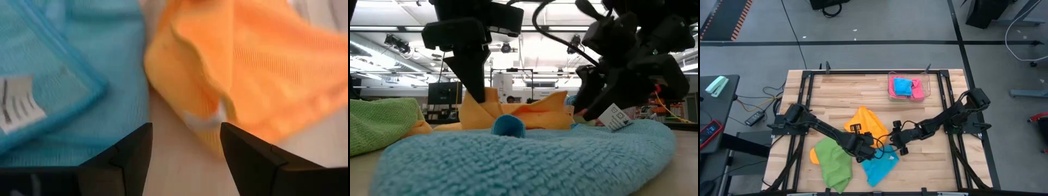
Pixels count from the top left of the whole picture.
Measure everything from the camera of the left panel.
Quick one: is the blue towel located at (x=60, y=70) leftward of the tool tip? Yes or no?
yes
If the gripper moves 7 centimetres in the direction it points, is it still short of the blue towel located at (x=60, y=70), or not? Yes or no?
no
